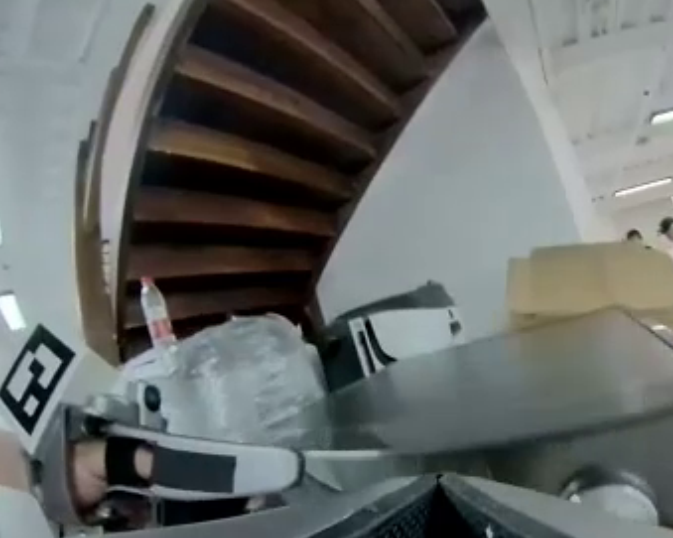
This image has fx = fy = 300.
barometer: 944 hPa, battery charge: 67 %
camera to the point @ <604, 499> distance pls
(Unit: meters)
=> 0.09
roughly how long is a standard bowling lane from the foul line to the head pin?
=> it's about 18 meters, or 60 feet.
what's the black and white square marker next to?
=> the gripper, at the lower left
How distant is the wooden staircase @ <288, 86> from the point @ <604, 499> in meters?
=> 1.62
Which is closest to the camera between the surface at <167, 302> and the wooden staircase @ <288, 86>?
=> wooden staircase @ <288, 86>
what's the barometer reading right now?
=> 944 hPa
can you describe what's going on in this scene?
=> it's an indoor space with white walls and a curved flight of dark brown steps. below the steps there's a pile of clear plastic, a bottle and a grey surface, with some cardboard off to the right. part of a gripper with a black and white marker shows at the lower left.
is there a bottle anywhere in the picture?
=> yes, there's a clear plastic bottle in view.
